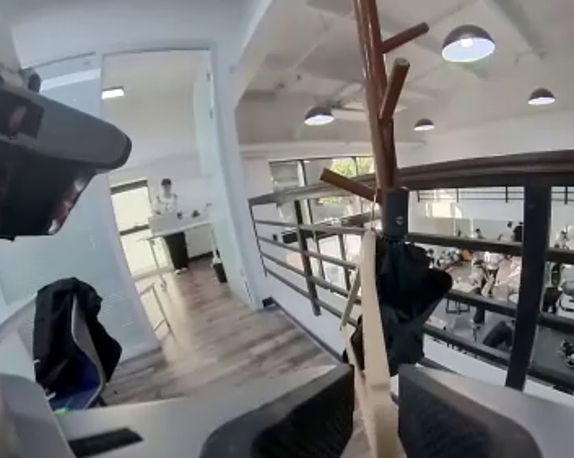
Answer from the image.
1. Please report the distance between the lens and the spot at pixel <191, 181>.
Roughly 457.4 cm from the viewpoint.
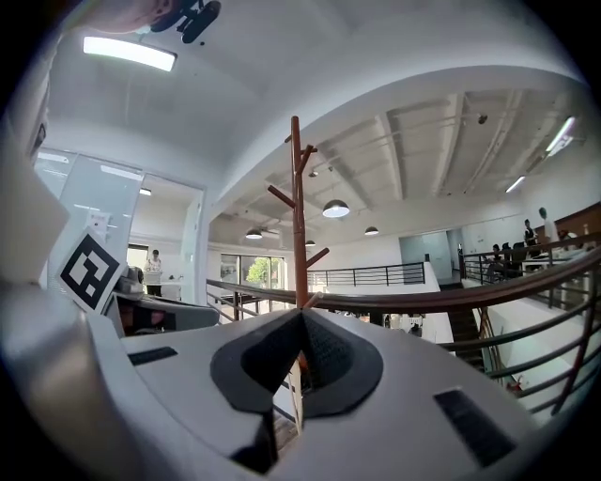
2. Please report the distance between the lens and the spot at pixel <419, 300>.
Roughly 44.2 cm from the viewpoint.
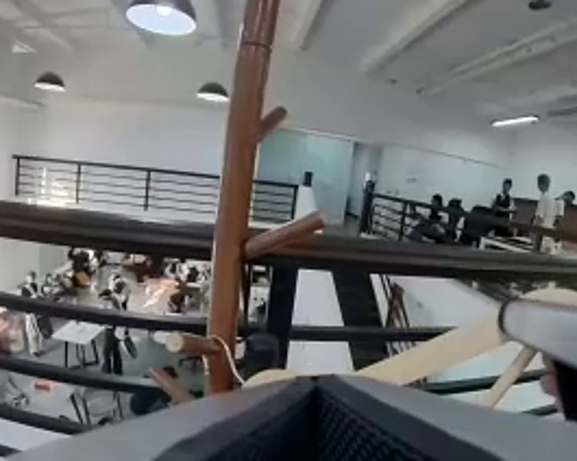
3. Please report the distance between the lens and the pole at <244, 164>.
Roughly 30.9 cm from the viewpoint.
